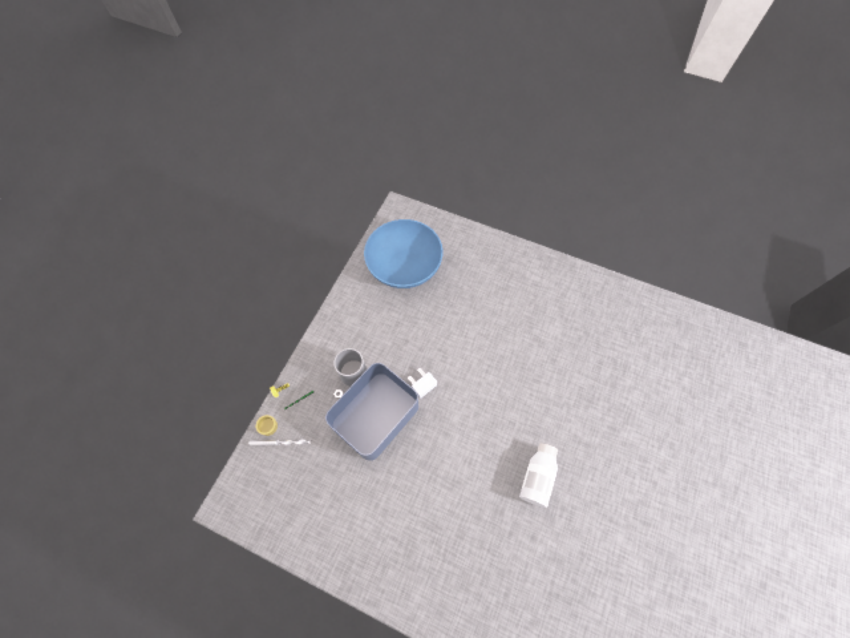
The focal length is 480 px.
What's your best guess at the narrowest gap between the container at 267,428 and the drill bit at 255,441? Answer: roughly 8 mm
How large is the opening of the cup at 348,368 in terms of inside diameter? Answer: roughly 44 mm
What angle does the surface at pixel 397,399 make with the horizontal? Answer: roughly 0 degrees
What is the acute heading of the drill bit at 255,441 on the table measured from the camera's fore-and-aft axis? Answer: roughly 90 degrees
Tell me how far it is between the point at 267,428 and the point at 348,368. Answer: roughly 165 mm
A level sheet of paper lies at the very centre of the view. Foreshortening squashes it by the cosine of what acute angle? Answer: roughly 25 degrees
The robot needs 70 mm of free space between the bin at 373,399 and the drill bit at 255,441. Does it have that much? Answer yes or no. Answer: no
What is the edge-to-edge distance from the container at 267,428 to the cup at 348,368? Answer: roughly 126 mm
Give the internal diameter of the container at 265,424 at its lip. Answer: roughly 26 mm
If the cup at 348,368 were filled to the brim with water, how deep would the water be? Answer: roughly 54 mm
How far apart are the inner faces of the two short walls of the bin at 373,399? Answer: roughly 127 mm
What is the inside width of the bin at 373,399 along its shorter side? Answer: roughly 96 mm
